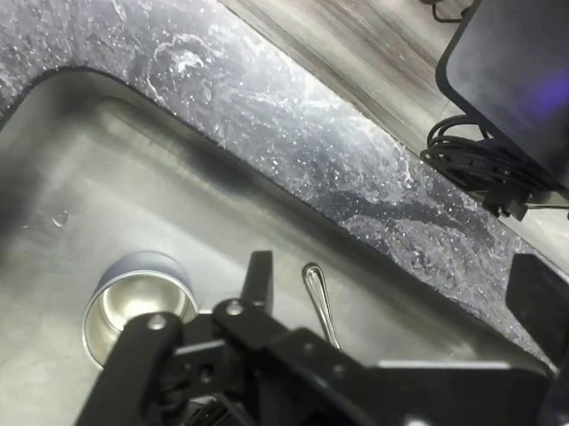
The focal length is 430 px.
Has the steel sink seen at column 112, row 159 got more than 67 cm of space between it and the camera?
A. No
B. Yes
A.
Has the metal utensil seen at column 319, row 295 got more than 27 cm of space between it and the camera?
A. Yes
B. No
A.
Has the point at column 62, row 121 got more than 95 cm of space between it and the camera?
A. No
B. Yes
A.
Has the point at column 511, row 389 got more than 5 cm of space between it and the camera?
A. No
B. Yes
B.
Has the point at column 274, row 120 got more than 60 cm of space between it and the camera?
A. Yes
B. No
B.
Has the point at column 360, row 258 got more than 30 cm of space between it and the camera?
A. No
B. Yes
B.
